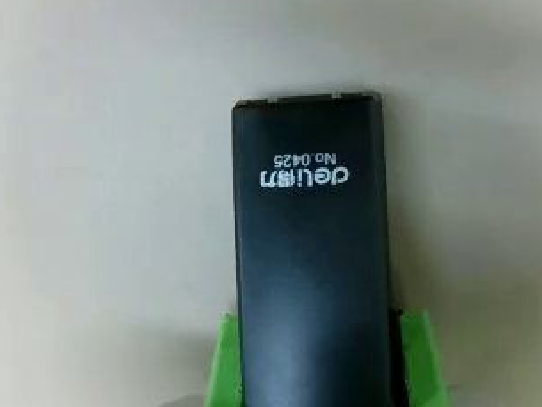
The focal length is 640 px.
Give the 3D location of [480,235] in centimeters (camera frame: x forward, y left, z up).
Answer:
(14.8, -4.9, -0.8)

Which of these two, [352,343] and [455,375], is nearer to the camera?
[352,343]

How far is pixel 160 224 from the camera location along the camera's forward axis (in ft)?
0.518

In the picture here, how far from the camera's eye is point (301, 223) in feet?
0.392

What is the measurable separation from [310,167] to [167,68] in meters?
0.052

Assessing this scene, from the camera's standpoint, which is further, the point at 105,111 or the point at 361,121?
the point at 105,111

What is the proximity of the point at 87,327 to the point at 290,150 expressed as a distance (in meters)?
0.080

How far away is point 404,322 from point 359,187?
0.032 metres

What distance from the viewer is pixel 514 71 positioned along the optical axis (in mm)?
142

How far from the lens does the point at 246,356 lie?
0.390 ft

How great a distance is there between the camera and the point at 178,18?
15.0 cm

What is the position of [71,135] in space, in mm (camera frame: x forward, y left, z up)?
(158, 50, 17)

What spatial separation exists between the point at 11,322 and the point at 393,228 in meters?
0.105

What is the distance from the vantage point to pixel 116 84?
0.507 feet

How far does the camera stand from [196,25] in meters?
0.150

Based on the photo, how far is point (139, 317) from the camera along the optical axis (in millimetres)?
162

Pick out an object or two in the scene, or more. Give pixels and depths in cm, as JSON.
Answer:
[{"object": "black stapler", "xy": [315, 271], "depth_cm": 11.9}]
